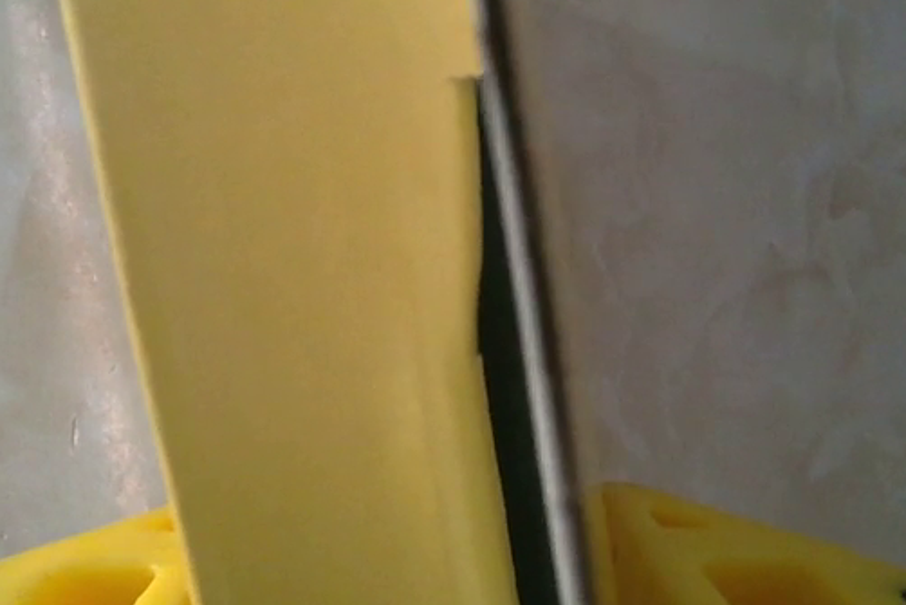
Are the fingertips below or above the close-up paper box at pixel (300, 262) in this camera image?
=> below
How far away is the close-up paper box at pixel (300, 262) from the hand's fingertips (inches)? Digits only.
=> 2.2
